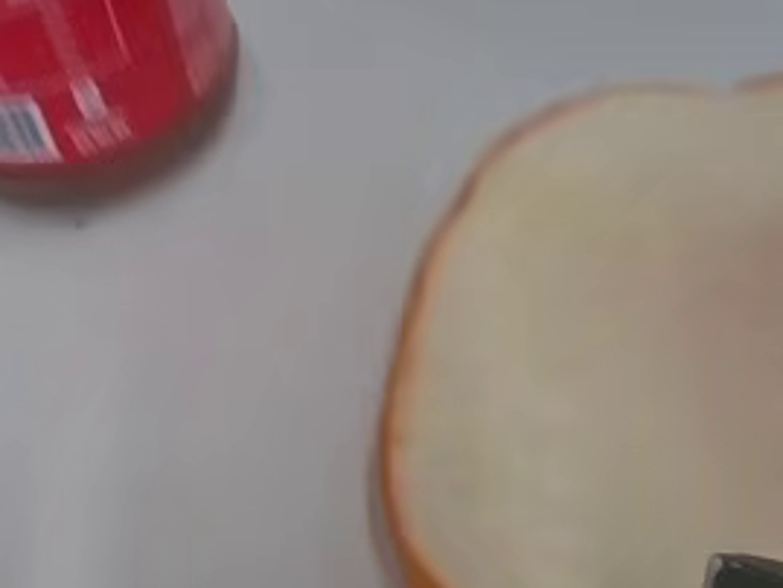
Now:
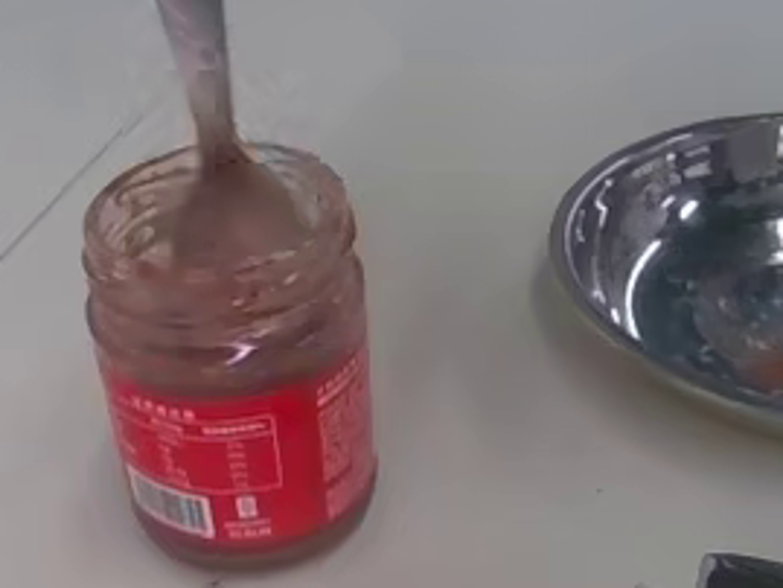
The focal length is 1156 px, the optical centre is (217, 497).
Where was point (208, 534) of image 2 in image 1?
[49, 155]
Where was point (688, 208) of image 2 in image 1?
out of view
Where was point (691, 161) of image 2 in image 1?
out of view
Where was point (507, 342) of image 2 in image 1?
out of view
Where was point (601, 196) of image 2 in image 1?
out of view
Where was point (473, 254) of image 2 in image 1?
out of view
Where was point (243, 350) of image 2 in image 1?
out of view
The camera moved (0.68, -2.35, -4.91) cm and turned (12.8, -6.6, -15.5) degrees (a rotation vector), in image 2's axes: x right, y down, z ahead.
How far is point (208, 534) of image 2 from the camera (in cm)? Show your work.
In image 1: (49, 155)
Lens distortion: small
Corrected for the turn = (49, 155) rotated by (-12.8, 6.6, 15.5) degrees = (245, 408)
Shift in y = 408 - 534 = -126 px
Pixels from centre = 408 - 497 = -89 px
Depth = (focal length * move down - pixels from centre * move ahead) / shift = (1156 * (-2.35) - (-89) * (-4.91)) / (-126) = (-2716.6 - 436.99) / (-126) = -3153.59 / (-126) = 25.0 cm
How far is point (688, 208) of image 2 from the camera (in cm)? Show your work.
In image 1: out of view, so can't triangulate
Depth: about 31.6 cm
